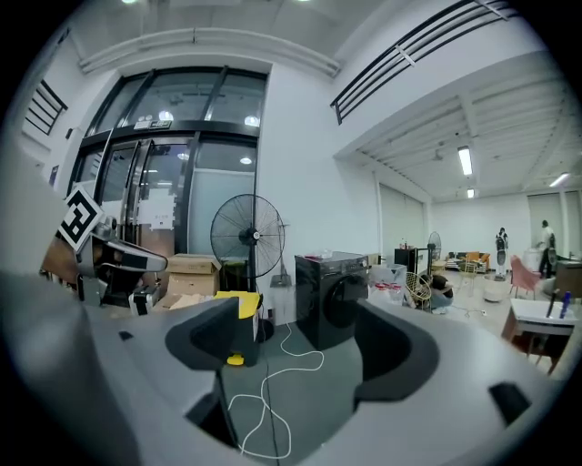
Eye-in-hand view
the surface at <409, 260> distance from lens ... 244.7 cm
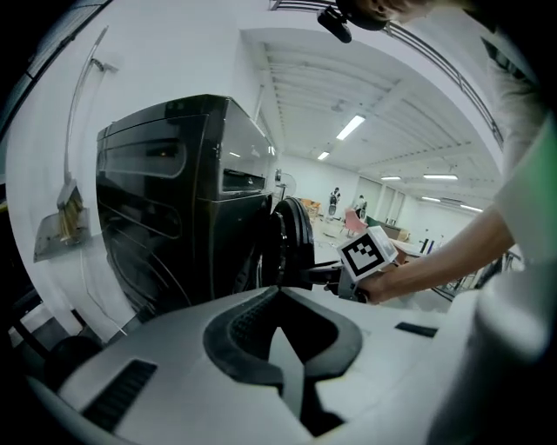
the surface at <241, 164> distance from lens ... 19.9 cm
